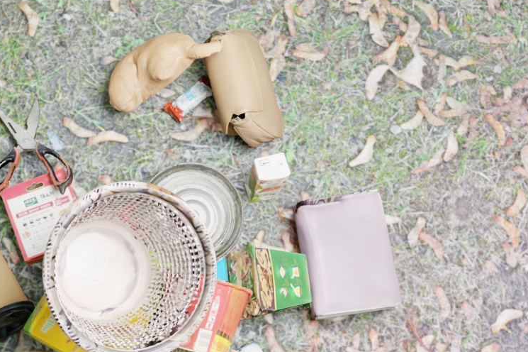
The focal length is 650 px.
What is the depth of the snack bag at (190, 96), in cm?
116.9
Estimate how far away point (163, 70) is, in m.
1.058
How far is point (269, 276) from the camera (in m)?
1.010
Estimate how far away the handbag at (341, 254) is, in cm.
108.5
